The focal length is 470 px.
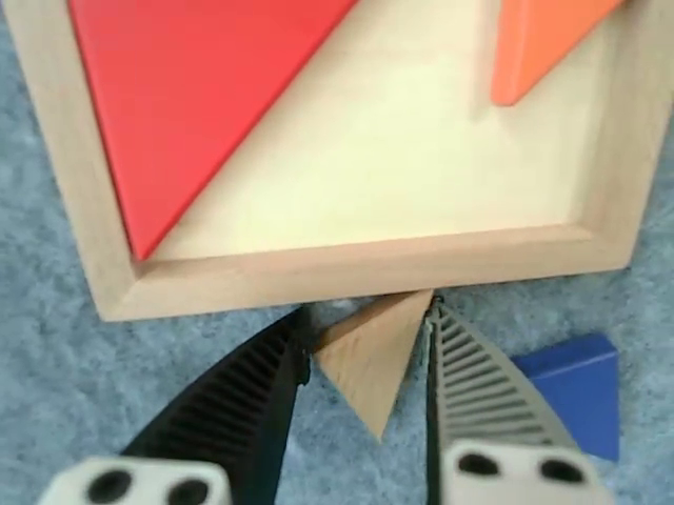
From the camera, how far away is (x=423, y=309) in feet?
0.372

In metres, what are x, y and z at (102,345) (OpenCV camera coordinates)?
(-0.056, 0.022, 0.114)

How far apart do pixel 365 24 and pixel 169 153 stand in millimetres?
44

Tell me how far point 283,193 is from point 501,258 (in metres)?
0.051

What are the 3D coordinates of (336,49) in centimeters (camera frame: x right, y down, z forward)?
(0.0, -3.8, 9.0)

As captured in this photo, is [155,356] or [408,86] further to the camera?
[155,356]

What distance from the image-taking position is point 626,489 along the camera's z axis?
167 mm

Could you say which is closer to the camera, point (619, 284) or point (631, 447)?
point (619, 284)

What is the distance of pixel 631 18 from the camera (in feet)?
0.299

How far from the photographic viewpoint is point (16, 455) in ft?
0.410

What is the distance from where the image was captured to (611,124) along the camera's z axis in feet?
0.337

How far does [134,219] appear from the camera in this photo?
92mm

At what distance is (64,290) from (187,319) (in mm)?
27

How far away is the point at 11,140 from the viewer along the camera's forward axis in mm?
91

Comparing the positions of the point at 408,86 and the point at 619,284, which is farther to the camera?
the point at 619,284

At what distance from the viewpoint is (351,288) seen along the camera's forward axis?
10.6cm

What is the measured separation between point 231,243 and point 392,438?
78mm

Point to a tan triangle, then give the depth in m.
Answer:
(368, 364), 0.118 m
